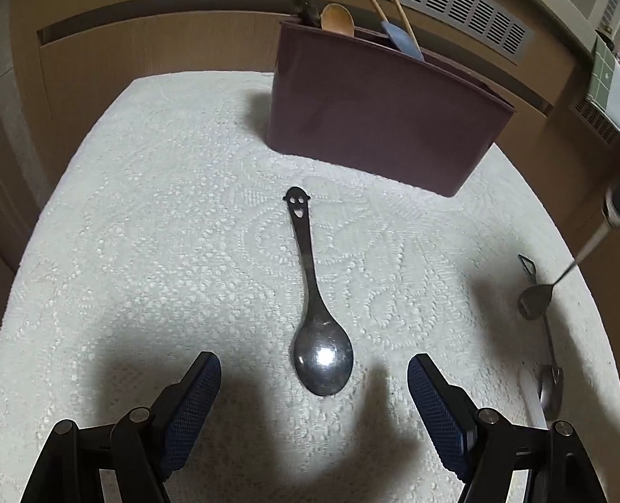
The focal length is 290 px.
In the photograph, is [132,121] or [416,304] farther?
[132,121]

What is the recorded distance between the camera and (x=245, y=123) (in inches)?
9.55

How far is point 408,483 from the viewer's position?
98mm

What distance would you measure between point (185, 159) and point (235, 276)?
0.111 meters

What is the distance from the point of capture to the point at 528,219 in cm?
26.8

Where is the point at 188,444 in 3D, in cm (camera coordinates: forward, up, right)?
(7.1, -6.0, -3.9)

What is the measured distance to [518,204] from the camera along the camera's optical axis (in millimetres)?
281

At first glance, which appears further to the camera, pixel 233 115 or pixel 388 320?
pixel 233 115

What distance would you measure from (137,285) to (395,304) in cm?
14.3

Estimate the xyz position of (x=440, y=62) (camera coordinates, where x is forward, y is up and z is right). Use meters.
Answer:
(0.205, 0.175, 0.116)

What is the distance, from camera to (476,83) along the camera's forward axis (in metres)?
0.209

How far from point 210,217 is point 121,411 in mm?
119

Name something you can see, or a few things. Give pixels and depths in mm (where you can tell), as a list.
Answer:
- white lace cloth (160, 250)
- dark metal spoon (311, 297): 148 mm

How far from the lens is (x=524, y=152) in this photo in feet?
1.513

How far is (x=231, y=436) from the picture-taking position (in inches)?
3.97

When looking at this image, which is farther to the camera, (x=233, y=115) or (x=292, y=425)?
(x=233, y=115)

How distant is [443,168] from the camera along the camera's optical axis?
0.218 meters

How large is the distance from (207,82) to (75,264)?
26.7 centimetres
